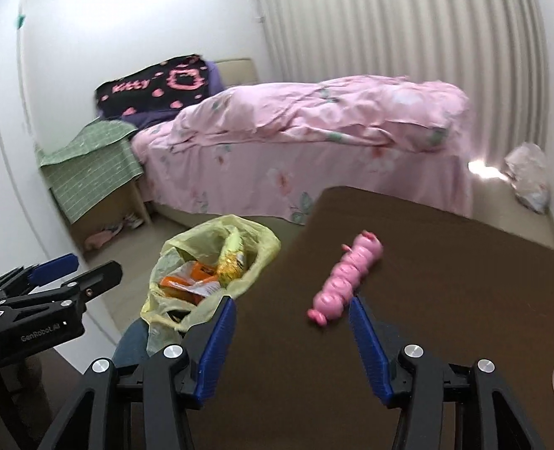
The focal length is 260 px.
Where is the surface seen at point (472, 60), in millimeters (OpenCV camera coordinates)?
(1491, -1331, 1265)

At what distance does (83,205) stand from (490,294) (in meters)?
1.84

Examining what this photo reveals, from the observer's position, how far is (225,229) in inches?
19.03

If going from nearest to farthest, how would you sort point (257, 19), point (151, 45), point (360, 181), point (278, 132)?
point (360, 181), point (278, 132), point (151, 45), point (257, 19)

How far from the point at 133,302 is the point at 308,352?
3.802ft

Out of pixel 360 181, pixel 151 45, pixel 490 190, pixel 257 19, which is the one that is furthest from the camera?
pixel 257 19

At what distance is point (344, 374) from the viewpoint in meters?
0.21

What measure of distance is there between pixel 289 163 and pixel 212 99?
1.372ft

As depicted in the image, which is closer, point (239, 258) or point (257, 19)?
point (239, 258)

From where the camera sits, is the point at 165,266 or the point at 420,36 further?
the point at 420,36

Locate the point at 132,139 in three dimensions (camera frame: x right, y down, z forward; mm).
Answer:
(-940, -562, 1425)

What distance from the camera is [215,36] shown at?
6.548 feet

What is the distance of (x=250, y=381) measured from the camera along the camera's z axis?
0.694ft

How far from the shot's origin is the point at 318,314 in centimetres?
25.8

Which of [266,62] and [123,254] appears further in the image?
[266,62]

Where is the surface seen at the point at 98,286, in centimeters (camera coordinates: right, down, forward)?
(-12.1, 3.9, 13.9)

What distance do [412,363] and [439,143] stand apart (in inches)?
19.33

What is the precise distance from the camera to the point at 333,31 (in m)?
1.92

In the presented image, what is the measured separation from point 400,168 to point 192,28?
240.3cm

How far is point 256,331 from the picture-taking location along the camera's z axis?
10.23 inches

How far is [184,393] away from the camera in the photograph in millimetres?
61

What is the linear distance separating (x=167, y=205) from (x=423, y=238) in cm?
149.5

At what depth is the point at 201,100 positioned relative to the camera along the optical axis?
1919 mm
